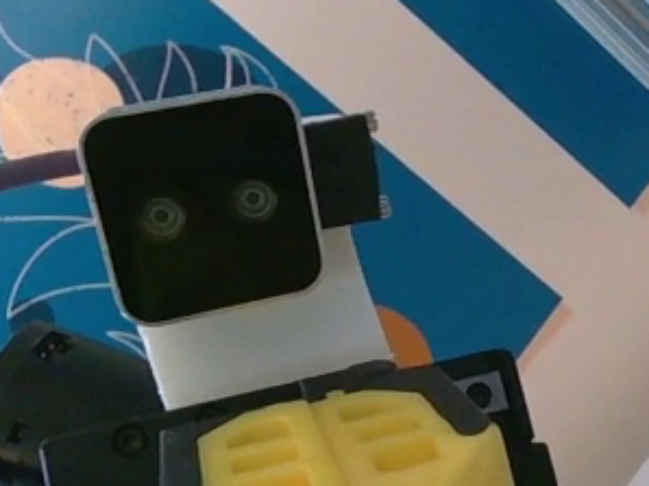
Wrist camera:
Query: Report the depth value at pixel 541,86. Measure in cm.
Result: Roughly 78.0 centimeters.
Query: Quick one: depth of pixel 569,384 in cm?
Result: About 78.0 centimeters from the camera.
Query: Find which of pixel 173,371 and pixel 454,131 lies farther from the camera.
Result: I think pixel 454,131.
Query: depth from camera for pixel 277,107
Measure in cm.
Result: Roughly 17.3 centimeters from the viewpoint.
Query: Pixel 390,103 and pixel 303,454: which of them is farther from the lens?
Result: The farther one is pixel 390,103.
